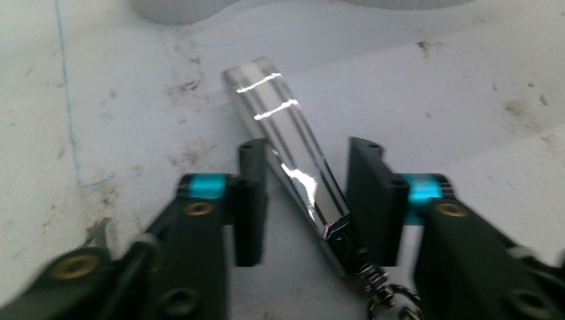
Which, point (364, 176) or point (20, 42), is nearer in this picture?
point (364, 176)

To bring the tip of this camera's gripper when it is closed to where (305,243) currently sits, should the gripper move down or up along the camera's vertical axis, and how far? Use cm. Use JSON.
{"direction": "down", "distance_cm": 2.2}

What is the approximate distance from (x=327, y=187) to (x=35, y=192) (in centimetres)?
11.3

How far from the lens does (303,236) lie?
104 millimetres

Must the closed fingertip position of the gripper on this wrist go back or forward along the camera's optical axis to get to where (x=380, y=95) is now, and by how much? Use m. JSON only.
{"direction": "forward", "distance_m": 0.020}

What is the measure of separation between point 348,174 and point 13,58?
17.5 centimetres

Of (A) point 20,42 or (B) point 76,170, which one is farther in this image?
(A) point 20,42

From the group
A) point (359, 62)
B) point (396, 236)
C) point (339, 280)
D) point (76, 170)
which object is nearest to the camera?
point (396, 236)

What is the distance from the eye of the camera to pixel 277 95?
0.11 m

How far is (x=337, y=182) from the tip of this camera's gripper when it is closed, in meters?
0.01

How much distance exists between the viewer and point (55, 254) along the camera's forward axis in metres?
0.10

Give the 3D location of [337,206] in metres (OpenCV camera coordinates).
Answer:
(0.019, 0.016, 0.100)

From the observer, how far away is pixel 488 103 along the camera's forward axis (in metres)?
0.13

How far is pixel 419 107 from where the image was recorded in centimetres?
13.0

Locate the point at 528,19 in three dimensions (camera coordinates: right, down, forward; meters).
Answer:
(0.134, -0.077, 0.157)

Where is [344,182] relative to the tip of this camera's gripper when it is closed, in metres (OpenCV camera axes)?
(0.015, 0.001, 0.000)

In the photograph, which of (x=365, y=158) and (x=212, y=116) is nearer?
(x=365, y=158)

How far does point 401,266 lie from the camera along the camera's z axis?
90 mm

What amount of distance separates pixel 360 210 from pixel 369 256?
1.5 centimetres

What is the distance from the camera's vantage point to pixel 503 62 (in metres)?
0.14

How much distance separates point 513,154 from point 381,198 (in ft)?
0.28

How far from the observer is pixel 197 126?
0.413 feet

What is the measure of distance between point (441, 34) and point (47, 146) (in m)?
0.20

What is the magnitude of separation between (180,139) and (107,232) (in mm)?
45

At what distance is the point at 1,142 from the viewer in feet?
0.40

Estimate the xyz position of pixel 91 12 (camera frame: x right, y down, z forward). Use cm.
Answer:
(-10.8, -8.3, 16.2)

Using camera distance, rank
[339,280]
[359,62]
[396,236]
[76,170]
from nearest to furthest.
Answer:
[396,236], [339,280], [76,170], [359,62]
